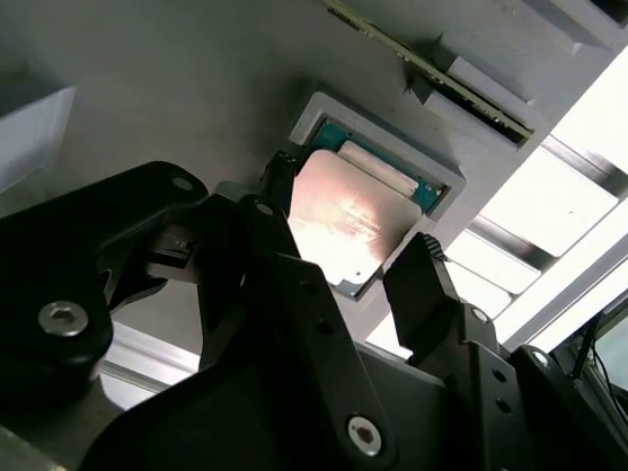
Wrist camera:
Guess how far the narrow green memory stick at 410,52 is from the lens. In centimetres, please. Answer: 11.7cm
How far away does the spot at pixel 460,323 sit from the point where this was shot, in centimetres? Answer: 11.0cm
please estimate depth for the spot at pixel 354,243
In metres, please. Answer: 0.153m
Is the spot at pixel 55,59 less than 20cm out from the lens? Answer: Yes
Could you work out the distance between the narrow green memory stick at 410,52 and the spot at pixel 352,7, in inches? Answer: 1.1in
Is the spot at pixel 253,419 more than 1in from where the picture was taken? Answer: Yes
